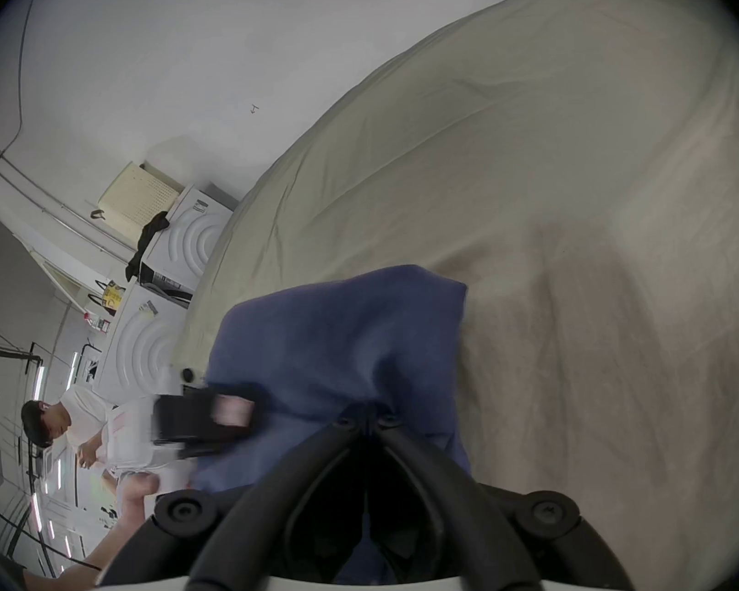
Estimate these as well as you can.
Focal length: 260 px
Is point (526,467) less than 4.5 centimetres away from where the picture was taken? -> no
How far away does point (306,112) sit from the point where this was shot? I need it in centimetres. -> 93.3 centimetres
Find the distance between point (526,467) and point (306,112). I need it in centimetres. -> 126.5 centimetres
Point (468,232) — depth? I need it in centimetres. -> 14.1 centimetres
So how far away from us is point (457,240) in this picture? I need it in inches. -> 5.7 inches
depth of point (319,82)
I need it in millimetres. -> 805 millimetres
